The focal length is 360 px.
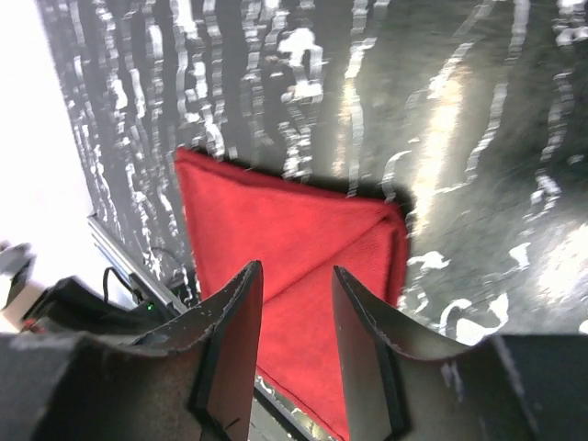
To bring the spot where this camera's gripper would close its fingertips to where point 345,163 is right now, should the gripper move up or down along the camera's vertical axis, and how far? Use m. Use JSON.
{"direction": "up", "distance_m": 0.058}

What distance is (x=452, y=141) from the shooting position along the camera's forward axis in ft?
0.579

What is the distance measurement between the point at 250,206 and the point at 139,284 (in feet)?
1.447

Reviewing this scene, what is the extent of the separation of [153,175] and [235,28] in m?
0.247

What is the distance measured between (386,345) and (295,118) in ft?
0.662

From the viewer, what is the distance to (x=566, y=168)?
0.148 meters

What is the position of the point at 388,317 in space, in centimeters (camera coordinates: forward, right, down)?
(8.9, 2.2, 2.3)

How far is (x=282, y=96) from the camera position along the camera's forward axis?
24.6 cm

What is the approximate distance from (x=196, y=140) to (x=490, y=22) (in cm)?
26.5

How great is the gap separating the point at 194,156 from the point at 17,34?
455 mm

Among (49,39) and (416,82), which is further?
(49,39)

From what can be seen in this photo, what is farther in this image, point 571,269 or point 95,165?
point 95,165

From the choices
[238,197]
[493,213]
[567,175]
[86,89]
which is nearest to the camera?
[567,175]

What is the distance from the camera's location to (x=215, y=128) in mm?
315

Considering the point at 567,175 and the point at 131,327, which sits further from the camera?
the point at 131,327

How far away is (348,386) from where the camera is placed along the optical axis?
0.332 feet

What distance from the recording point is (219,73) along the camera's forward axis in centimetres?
28.4

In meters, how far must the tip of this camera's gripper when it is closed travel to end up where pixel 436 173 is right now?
0.096

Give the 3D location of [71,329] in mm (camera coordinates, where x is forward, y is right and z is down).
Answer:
(340, -216, 100)

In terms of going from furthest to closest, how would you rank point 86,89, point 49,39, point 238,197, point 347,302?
point 49,39 > point 86,89 > point 238,197 > point 347,302

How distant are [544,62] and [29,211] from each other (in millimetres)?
821

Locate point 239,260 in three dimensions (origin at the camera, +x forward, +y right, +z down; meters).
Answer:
(0.354, -0.057, 0.035)

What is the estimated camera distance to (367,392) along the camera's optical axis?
7.3cm

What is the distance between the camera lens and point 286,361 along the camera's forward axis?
0.369 meters

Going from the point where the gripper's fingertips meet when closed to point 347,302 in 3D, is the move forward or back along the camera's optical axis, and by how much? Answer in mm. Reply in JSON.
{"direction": "back", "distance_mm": 47}

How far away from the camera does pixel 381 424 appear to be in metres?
0.067

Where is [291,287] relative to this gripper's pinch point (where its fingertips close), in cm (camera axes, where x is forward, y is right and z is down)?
(16.2, -0.3, 3.5)
